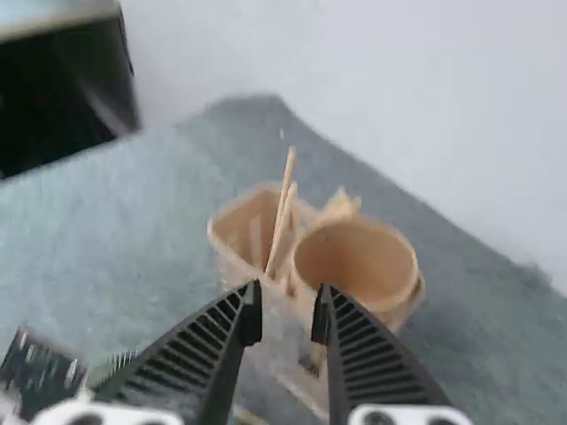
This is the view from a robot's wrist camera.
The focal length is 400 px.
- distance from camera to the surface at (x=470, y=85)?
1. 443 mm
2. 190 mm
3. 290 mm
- 1
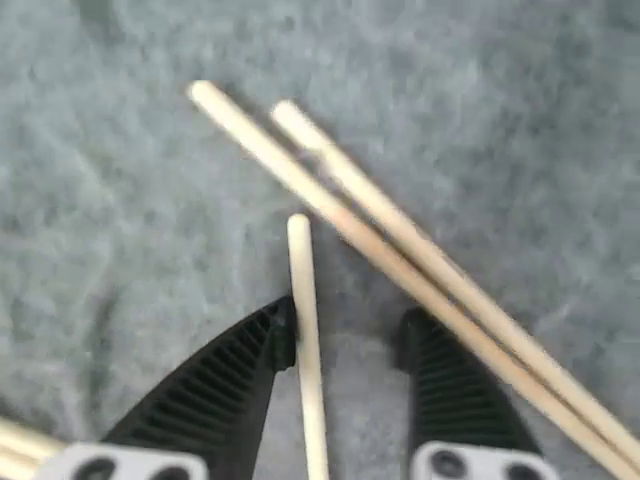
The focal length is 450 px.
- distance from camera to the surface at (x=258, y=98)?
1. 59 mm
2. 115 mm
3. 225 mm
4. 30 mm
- 2
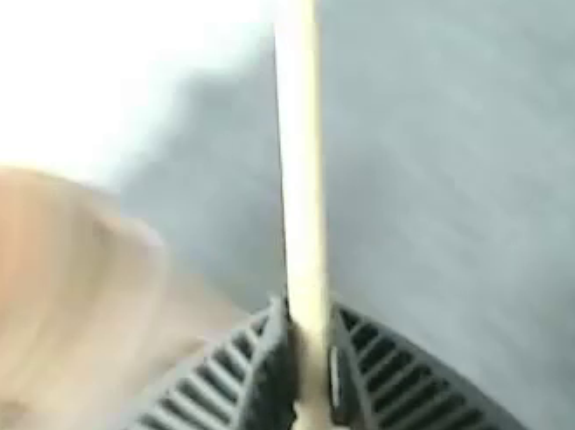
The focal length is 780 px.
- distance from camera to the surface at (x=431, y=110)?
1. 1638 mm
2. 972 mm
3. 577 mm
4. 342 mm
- 4
